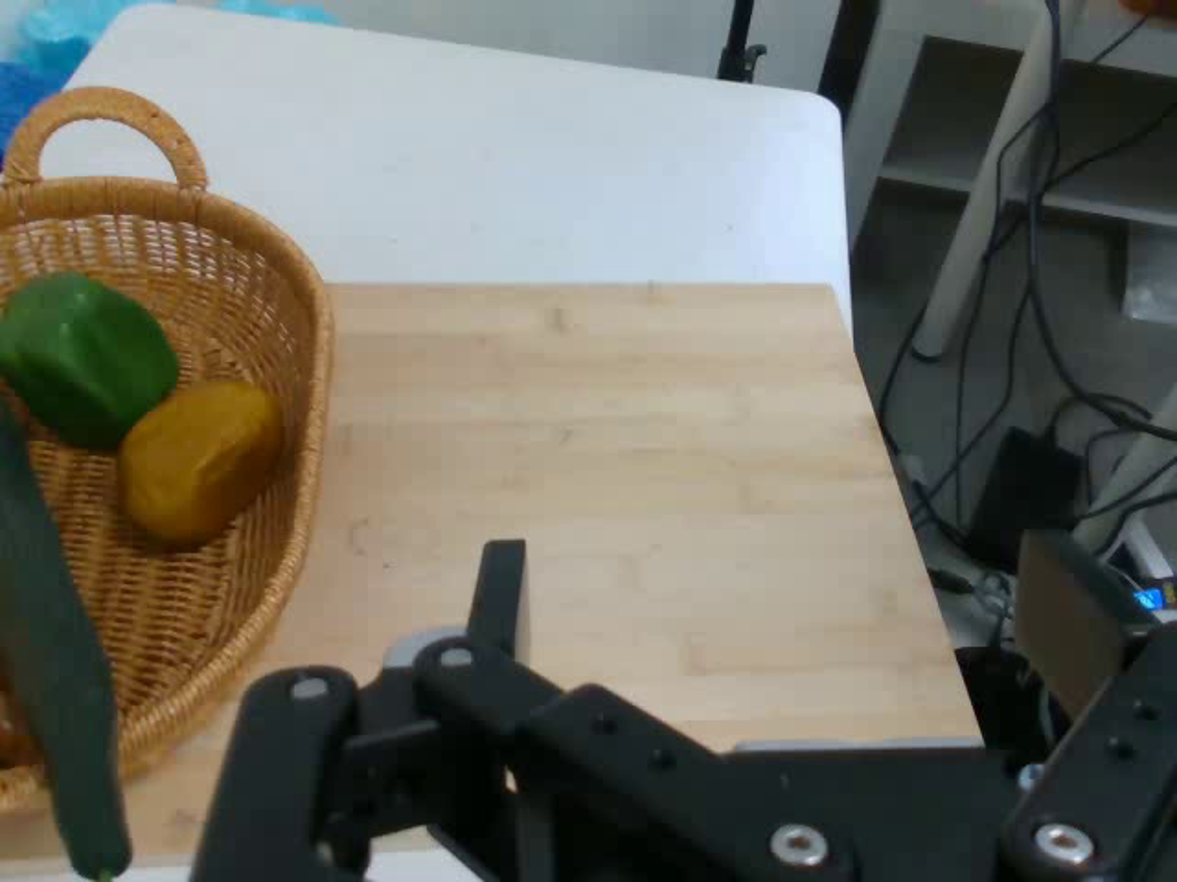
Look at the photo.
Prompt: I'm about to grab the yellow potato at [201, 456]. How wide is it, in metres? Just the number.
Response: 0.09

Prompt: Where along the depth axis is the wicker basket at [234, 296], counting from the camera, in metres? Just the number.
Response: 0.66

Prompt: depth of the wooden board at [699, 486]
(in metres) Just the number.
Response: 0.63

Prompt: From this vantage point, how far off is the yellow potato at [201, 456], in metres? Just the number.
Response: 0.54

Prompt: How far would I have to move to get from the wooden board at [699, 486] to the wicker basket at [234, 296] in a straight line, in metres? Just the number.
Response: 0.29

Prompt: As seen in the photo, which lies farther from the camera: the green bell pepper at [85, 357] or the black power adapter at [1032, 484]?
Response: black power adapter

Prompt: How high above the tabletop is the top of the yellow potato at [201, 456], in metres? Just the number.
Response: 0.07

